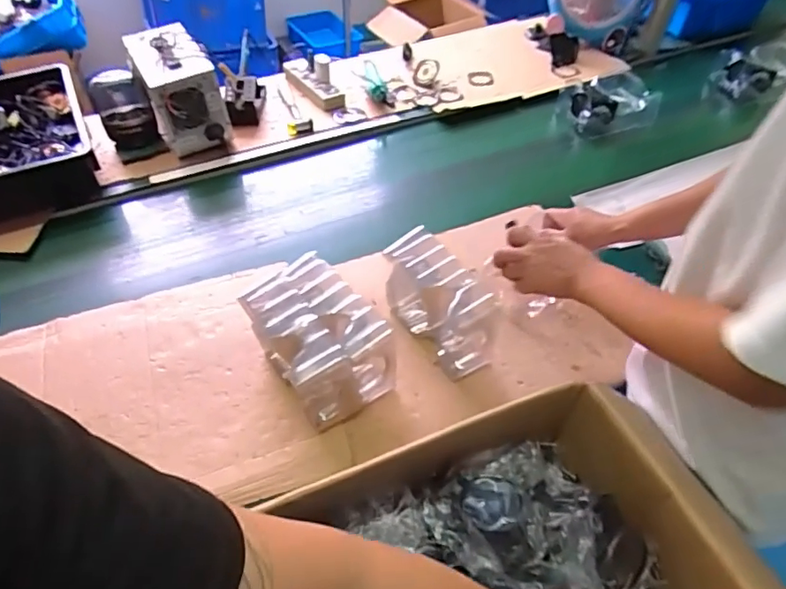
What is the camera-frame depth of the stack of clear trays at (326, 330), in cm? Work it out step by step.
Edge pixels: (283, 266), (375, 402)
True size across the view ≈ 21.7 cm
Apparent size = √((375 − 283)² + (402 − 266)²) = 164 px
Focal length ≈ 530 px
Distance from the camera = focal length × true size ÷ apparent size = 530 × 21.7 ÷ 164 = 70.1 cm
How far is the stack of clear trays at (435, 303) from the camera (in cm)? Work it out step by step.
Edge pixels: (386, 248), (490, 360)
True size across the view ≈ 21.7 cm
Apparent size = √((490 − 386)² + (360 − 248)²) = 153 px
Distance from the camera = focal length × true size ÷ apparent size = 530 × 21.7 ÷ 153 = 75.2 cm
